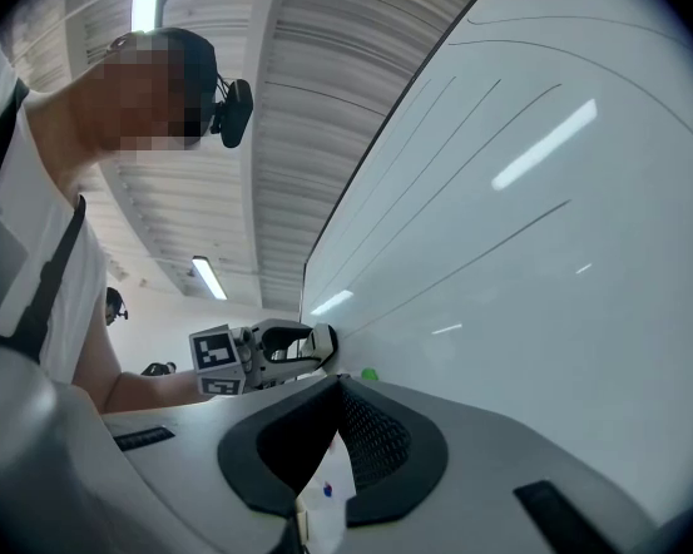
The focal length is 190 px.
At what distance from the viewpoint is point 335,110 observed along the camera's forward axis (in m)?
1.191

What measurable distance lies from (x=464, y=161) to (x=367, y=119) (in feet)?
5.221

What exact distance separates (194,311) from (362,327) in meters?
4.033

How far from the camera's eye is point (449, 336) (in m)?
0.138

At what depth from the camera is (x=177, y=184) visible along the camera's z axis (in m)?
1.506

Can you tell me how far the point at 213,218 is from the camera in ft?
6.432

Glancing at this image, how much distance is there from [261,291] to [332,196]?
2.453 m

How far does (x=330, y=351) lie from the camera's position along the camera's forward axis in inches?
12.13

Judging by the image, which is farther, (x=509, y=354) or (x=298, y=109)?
(x=298, y=109)

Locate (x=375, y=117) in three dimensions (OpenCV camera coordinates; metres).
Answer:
(0.233, -1.263, 1.241)

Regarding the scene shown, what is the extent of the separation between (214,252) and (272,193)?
4.633 ft

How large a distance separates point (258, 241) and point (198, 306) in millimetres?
2121

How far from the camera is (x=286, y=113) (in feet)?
3.839

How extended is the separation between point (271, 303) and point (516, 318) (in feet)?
13.493

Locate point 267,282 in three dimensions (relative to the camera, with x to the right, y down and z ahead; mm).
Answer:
(-1436, 102, 3308)

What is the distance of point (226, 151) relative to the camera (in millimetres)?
1347

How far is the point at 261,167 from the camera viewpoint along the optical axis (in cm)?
154.4

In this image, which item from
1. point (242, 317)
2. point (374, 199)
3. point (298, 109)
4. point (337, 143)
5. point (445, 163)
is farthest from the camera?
point (242, 317)

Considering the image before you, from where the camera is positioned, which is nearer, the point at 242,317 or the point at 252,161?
the point at 252,161

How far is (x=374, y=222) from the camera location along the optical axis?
30.0cm

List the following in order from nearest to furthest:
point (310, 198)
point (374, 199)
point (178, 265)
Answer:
1. point (374, 199)
2. point (310, 198)
3. point (178, 265)

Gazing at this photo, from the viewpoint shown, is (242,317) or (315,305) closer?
(315,305)

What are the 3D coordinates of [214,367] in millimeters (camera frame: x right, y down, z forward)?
(-173, 120, 206)
